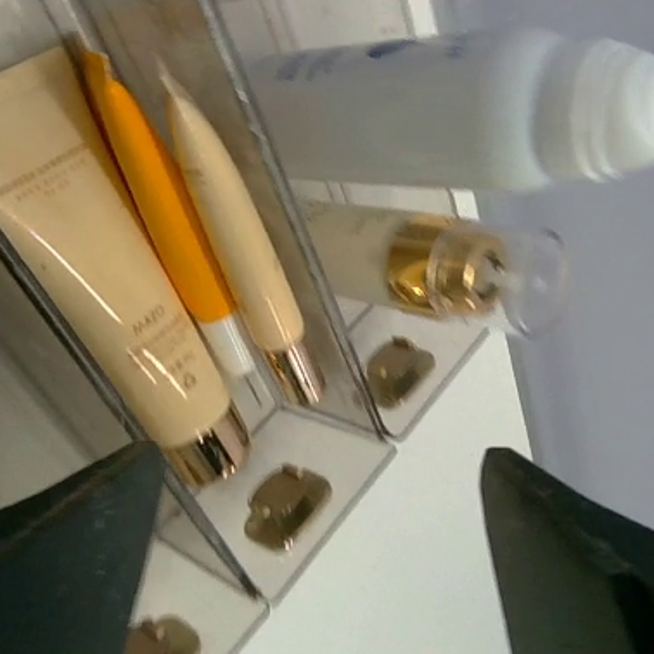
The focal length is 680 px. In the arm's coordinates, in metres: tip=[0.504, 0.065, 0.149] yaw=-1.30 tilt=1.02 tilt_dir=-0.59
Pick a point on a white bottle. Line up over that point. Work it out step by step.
White bottle: at (528, 109)
Spot straight below the gripper: (61, 370)
Gap right in the image ≈ 0.065 m
Gap up in the image ≈ 0.076 m
Image right, in the arm's axes = (cos(yaw), sin(yaw)) = (cos(-1.30), sin(-1.30)) = (0.267, -0.964)
Image up, in the arm's axes = (-sin(yaw), cos(yaw)) = (0.964, 0.267)
Move = gap right × image right + gap up × image up = 0.065 × (0.267, -0.964) + 0.076 × (0.964, 0.267) = (0.091, -0.042) m
Goal = tip + move = (0.504, 0.065) + (0.091, -0.042) = (0.595, 0.023) m
Length of the move = √(0.091² + (-0.042)²) = 0.100 m
Lined up to begin with (within 0.02 m)? 0.100 ≥ 0.02, so no
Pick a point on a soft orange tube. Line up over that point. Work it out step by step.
Soft orange tube: at (154, 179)
Spot straight below the gripper: (61, 370)
Gap right in the image ≈ 0.023 m
Gap up in the image ≈ 0.059 m
Image right, in the arm's axes = (cos(yaw), sin(yaw)) = (cos(-1.30), sin(-1.30)) = (0.267, -0.964)
Image up, in the arm's axes = (-sin(yaw), cos(yaw)) = (0.964, 0.267)
Move = gap right × image right + gap up × image up = 0.023 × (0.267, -0.964) + 0.059 × (0.964, 0.267) = (0.063, -0.006) m
Goal = tip + move = (0.504, 0.065) + (0.063, -0.006) = (0.567, 0.059) m
Length of the move = √(0.063² + (-0.006)²) = 0.063 m
Lined up to begin with (within 0.02 m)? 0.063 ≥ 0.02, so no
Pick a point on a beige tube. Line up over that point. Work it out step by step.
Beige tube: at (19, 135)
Spot straight below the gripper: (61, 370)
Gap right in the image ≈ -0.004 m
Gap up in the image ≈ 0.071 m
Image right, in the arm's axes = (cos(yaw), sin(yaw)) = (cos(-1.30), sin(-1.30)) = (0.267, -0.964)
Image up, in the arm's axes = (-sin(yaw), cos(yaw)) = (0.964, 0.267)
Move = gap right × image right + gap up × image up = -0.004 × (0.267, -0.964) + 0.071 × (0.964, 0.267) = (0.067, 0.023) m
Goal = tip + move = (0.504, 0.065) + (0.067, 0.023) = (0.571, 0.088) m
Length of the move = √(0.067² + 0.023²) = 0.071 m
Lined up to begin with (within 0.02 m)? 0.071 ≥ 0.02, so no
